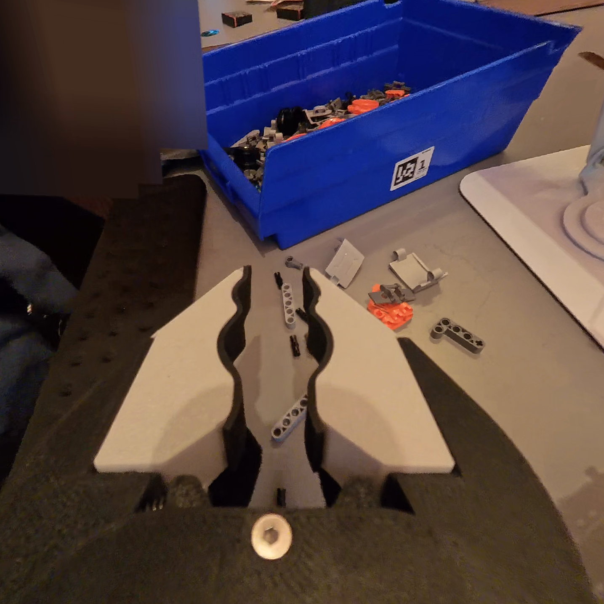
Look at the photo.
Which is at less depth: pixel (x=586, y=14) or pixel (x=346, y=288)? pixel (x=346, y=288)
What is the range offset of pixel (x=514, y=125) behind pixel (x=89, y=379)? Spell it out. thirteen centimetres
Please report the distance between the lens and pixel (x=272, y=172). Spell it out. twenty-three centimetres
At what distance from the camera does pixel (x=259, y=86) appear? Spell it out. thirty-eight centimetres
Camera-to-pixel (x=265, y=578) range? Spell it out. five centimetres
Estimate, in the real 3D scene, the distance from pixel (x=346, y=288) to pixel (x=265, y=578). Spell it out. twenty-four centimetres
